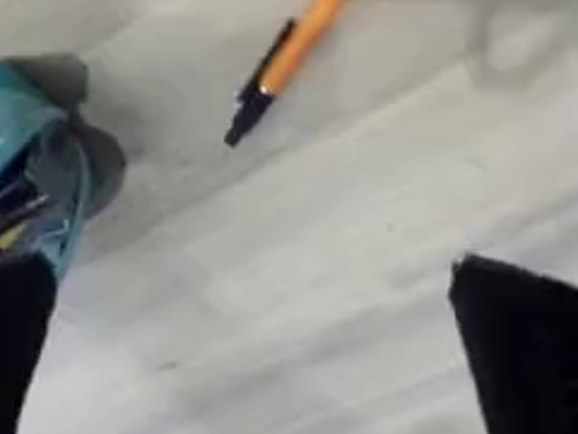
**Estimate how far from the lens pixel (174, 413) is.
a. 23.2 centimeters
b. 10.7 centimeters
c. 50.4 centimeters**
c. 50.4 centimeters

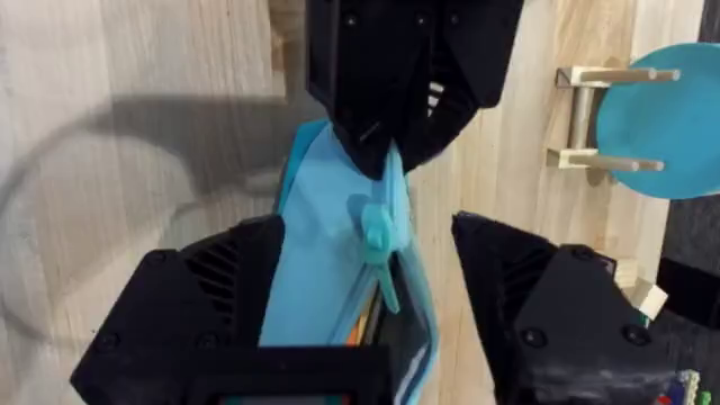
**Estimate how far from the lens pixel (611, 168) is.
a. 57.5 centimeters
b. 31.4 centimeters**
b. 31.4 centimeters

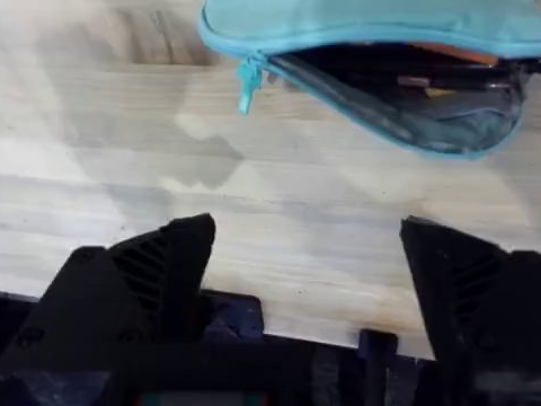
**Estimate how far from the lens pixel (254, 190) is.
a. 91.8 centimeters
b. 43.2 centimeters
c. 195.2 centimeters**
b. 43.2 centimeters

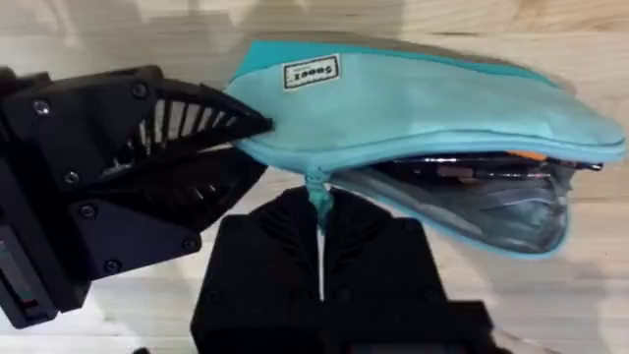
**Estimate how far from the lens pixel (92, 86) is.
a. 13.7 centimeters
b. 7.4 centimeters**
a. 13.7 centimeters

